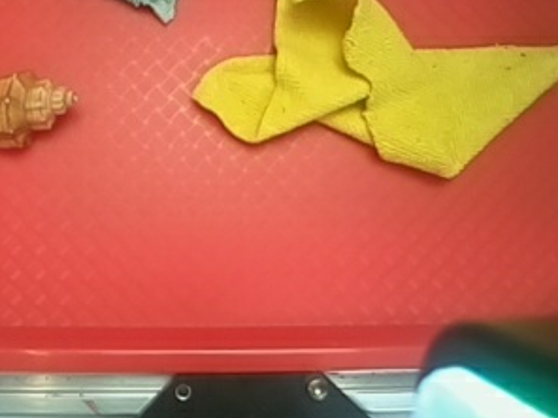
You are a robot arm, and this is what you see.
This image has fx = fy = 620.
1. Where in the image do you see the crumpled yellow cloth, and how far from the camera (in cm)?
376,74, 29 cm
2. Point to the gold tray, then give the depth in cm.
This photo doesn't show any gold tray.
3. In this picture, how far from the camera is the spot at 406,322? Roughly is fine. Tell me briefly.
From the lens, the spot at 406,322 is about 31 cm away.
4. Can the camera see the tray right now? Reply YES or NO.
YES
